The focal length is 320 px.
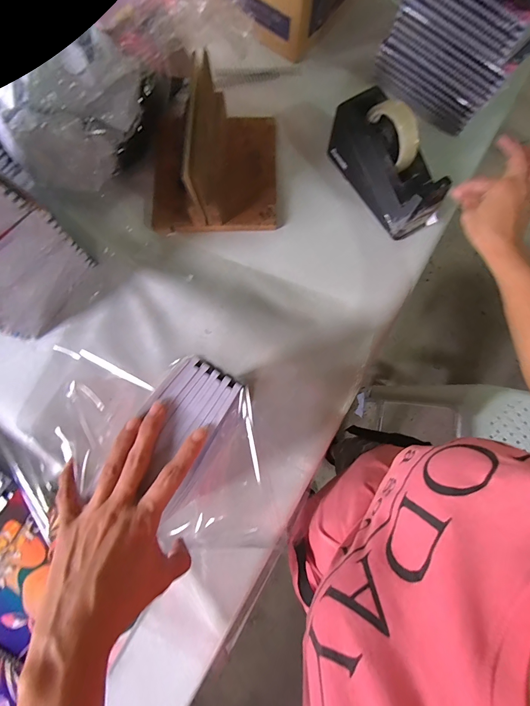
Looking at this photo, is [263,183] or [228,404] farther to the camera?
[263,183]

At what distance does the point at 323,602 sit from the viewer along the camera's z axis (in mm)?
231

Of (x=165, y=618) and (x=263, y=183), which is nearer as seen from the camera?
(x=165, y=618)

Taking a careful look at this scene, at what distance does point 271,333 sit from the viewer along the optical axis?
48.6 cm

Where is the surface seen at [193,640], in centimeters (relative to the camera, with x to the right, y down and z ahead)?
(-8.7, 35.0, 39.4)

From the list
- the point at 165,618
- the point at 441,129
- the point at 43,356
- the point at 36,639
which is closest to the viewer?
the point at 36,639

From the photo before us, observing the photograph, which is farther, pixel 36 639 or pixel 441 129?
pixel 441 129

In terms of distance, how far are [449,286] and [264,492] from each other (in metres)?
1.252

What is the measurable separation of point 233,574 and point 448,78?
0.790m

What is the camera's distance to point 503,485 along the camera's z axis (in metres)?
0.206

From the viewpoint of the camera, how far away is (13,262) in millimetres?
384

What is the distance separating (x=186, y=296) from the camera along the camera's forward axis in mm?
501

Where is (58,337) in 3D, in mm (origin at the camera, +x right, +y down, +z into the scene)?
(-316, -23, 497)

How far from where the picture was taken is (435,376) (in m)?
1.269

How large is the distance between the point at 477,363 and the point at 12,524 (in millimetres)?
1496

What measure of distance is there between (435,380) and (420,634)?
3.969ft

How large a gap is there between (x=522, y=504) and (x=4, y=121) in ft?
2.297

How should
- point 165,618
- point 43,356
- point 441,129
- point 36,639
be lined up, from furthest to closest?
point 441,129 → point 43,356 → point 165,618 → point 36,639

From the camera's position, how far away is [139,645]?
40.8cm

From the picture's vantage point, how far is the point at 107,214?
53.3 cm

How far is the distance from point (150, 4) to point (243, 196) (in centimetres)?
28.1

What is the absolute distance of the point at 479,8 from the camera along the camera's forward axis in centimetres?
42.1

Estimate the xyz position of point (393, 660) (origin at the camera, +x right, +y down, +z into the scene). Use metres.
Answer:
(0.072, 0.172, 0.181)
